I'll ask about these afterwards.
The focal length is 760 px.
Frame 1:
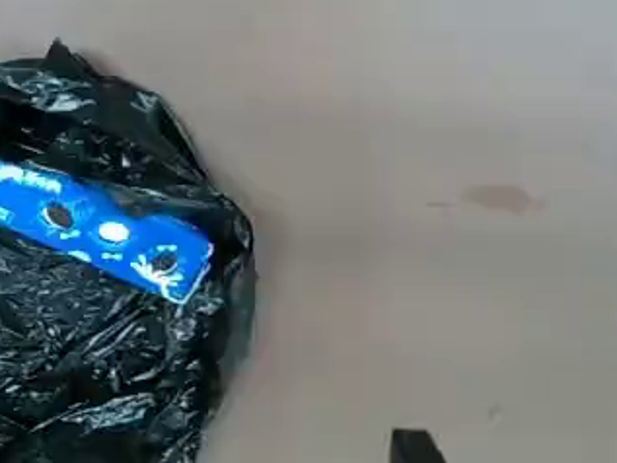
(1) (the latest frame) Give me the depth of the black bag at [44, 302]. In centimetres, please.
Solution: 60.7
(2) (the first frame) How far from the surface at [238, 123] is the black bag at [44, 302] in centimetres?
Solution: 21.8
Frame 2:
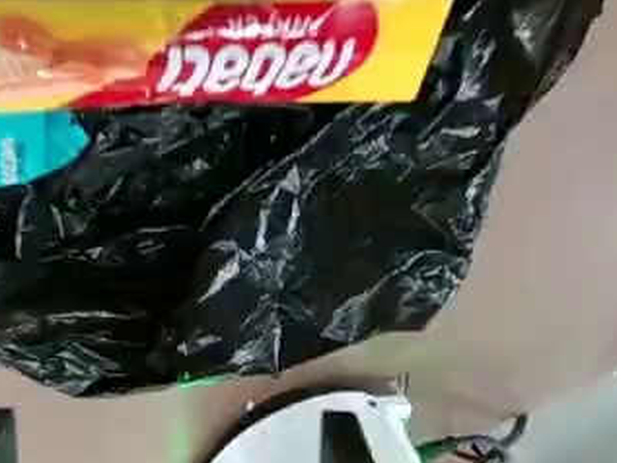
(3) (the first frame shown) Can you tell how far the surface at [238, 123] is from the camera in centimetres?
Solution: 60.8
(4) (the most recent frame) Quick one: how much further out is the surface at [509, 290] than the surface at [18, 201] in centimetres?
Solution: 27.5
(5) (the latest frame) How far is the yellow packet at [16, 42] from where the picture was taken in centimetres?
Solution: 15.3
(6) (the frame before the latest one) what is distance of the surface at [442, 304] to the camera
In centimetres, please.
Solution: 69.4
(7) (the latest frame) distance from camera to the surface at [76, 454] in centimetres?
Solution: 47.6
